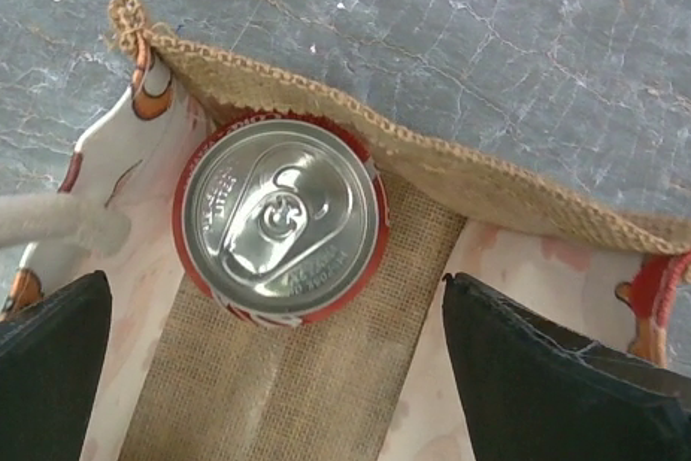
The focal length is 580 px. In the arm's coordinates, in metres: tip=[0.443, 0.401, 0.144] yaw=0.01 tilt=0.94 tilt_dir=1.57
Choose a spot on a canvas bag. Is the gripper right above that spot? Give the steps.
Canvas bag: pixel (249, 452)
Spot straight below the gripper: (274, 291)
Gap right in the image ≈ -0.011 m
Gap up in the image ≈ -0.082 m
Image right, in the arm's axes = (cos(yaw), sin(yaw)) = (cos(0.01), sin(0.01)) = (1.000, 0.010)
Image up, in the arm's axes = (-sin(yaw), cos(yaw)) = (-0.010, 1.000)
Move = gap right * image right + gap up * image up = -0.011 * (1.000, 0.010) + (-0.082) * (-0.010, 1.000) = (-0.010, -0.082) m
New position = tip + move = (0.443, 0.401) + (-0.010, -0.082) = (0.433, 0.319) m
Length of the move = sqrt((-0.010)^2 + (-0.082)^2) = 0.083 m
Lined up (within 0.02 m)? 0.083 >= 0.02, so no
